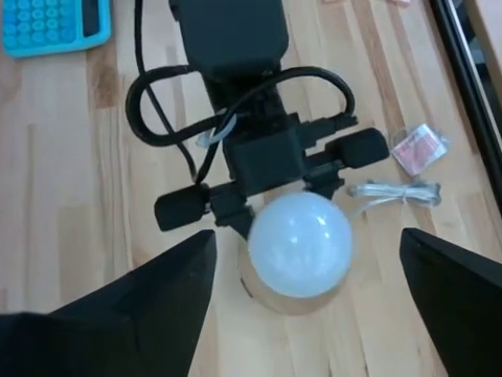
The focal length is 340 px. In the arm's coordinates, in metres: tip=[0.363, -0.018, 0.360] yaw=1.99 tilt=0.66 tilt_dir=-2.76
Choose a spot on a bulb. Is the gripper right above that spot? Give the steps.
Bulb: at (299, 246)
Spot straight below the gripper: (285, 283)
Offset right in the picture ≈ 0.000 m
Offset up in the picture ≈ 0.011 m
Picture right, in the arm's axes = (cos(yaw), sin(yaw)) = (cos(1.99), sin(1.99)) = (-0.407, 0.913)
Picture up, in the arm's axes = (-sin(yaw), cos(yaw)) = (-0.913, -0.407)
Move = offset right · picture right + offset up · picture up = 0.000 · (-0.407, 0.913) + 0.011 · (-0.913, -0.407) = (-0.010, -0.004) m
Goal = tip + move = (0.363, -0.018) + (-0.010, -0.004) = (0.353, -0.022) m
Length of the move = √((-0.010)² + (-0.004)²) = 0.011 m
Lined up (within 0.02 m)? 0.011 < 0.02, so yes
